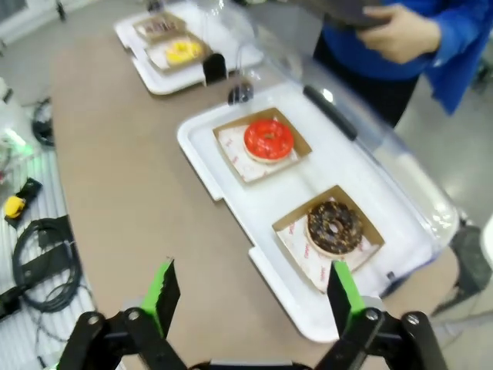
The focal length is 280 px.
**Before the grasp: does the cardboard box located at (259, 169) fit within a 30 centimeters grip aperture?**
Yes.

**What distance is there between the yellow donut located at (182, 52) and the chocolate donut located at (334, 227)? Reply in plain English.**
55.3 centimeters or so.

